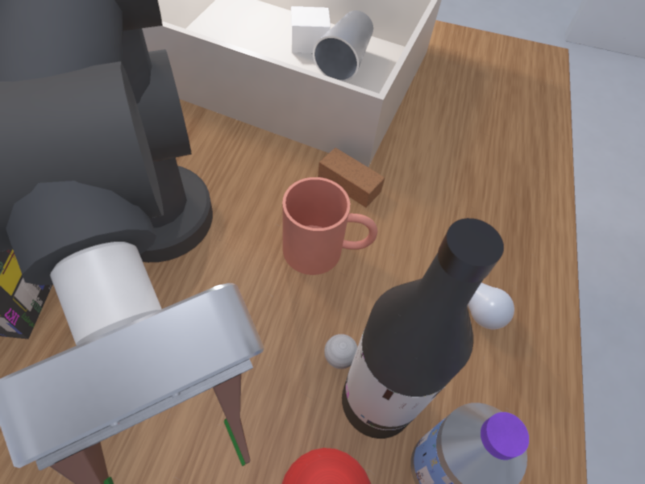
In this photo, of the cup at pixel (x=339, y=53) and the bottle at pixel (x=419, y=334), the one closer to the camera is the bottle.
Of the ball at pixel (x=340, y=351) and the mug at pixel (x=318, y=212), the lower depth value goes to the ball.
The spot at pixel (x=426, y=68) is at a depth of 809 mm.
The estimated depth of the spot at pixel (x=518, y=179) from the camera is 684 mm.
